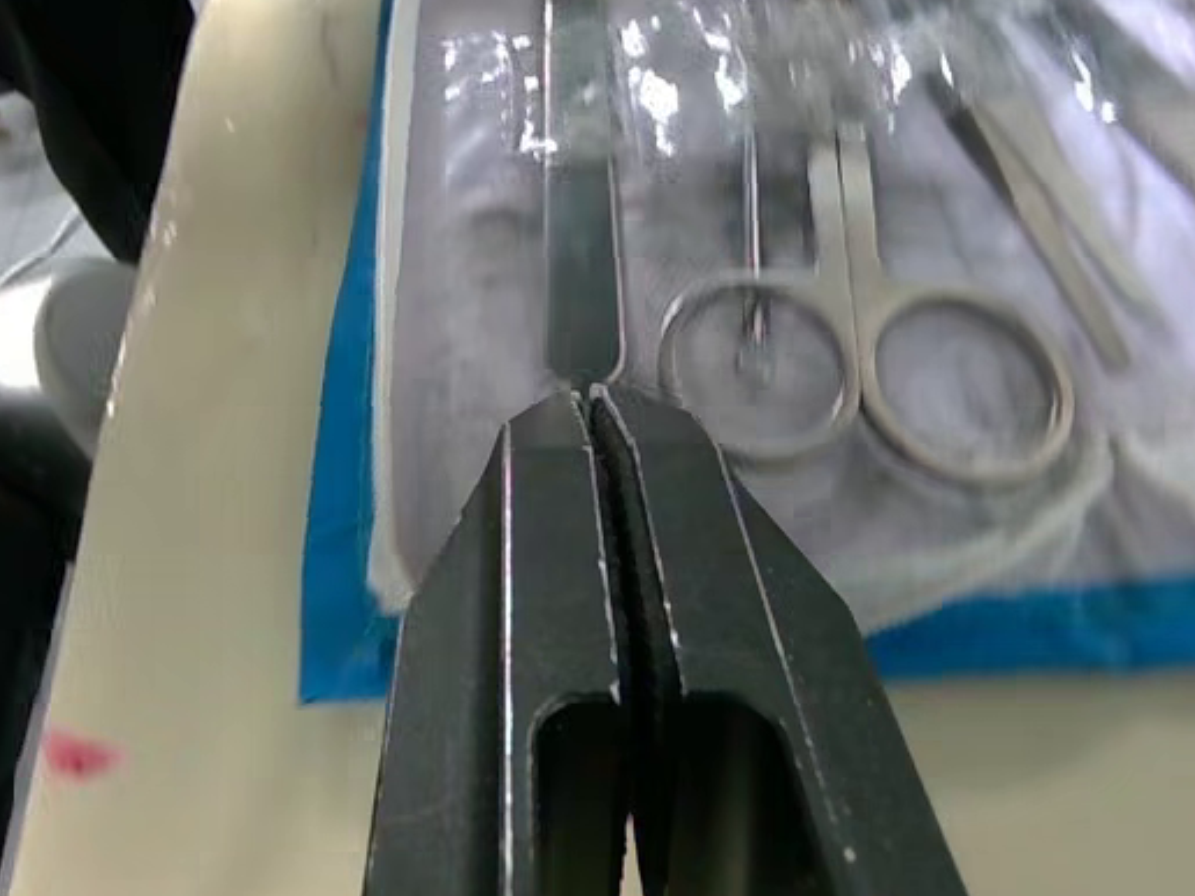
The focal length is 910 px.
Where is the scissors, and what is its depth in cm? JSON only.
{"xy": [850, 293], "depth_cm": 11.0}
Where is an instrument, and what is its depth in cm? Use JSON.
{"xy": [581, 258], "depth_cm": 11.6}
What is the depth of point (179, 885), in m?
0.094
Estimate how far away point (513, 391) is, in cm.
10.6
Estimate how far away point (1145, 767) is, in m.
0.083
